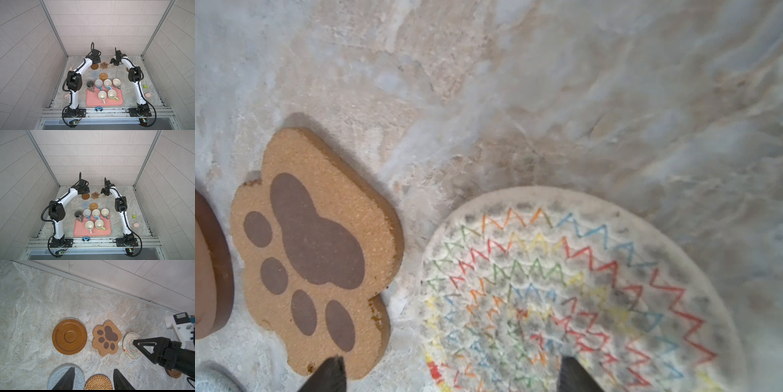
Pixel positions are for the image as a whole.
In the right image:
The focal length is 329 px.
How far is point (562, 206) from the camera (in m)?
0.101
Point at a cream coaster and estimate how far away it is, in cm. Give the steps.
Position in the image: (576, 304)
Edges: (422, 323), (733, 323)
Span in pixels = 733 − 422 = 311 px
Physical span ≈ 10.0 cm
Depth = focal length × physical span / span in pixels = 329 × 10.0 / 311 = 10.6 cm
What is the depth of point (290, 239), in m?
0.171
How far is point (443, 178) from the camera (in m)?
0.129
